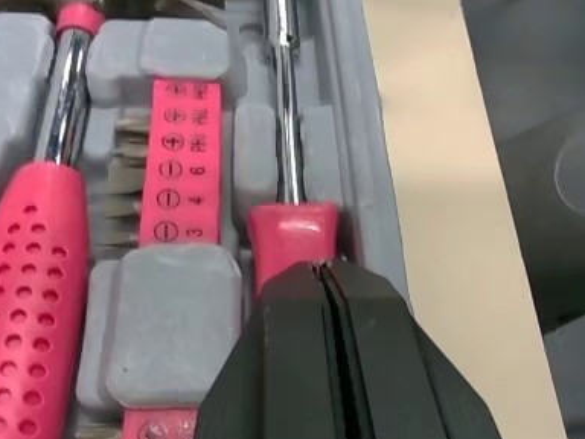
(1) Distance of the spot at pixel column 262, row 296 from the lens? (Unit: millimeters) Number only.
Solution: 84
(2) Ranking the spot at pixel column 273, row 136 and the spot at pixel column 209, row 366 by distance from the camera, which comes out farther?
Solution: spot at pixel column 273, row 136
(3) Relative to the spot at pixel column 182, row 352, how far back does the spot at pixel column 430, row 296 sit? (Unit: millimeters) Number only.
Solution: 36
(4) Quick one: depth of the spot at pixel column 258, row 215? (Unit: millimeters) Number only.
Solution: 119
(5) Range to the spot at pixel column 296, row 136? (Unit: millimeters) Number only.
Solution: 136
